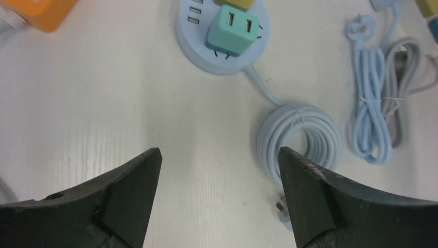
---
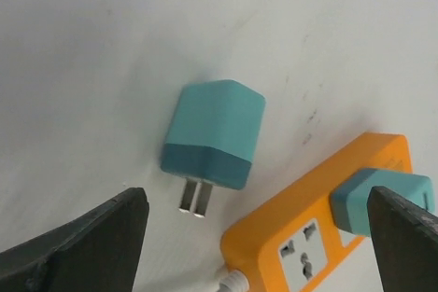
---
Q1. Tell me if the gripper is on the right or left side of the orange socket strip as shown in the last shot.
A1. left

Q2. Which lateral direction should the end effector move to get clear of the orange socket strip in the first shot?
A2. right

